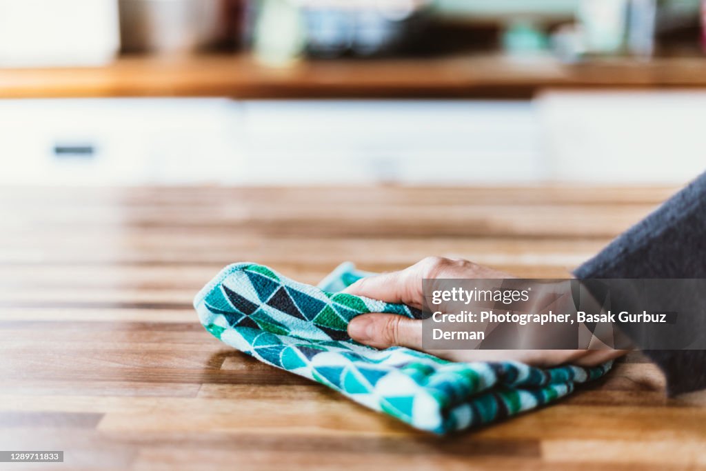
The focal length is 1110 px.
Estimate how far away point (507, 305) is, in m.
0.645
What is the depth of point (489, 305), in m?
0.645
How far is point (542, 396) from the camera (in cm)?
58.6
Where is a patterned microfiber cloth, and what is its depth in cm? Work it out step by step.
Location: (360, 368)
Edges: (197, 294), (567, 393)
Span in the image = sqrt((567 - 197)**2 + (393 - 294)**2) = 383 px
True span ~ 21.0 cm
Depth = focal length * true span / span in the image = 1110 * 21.0 / 383 = 60.9 cm
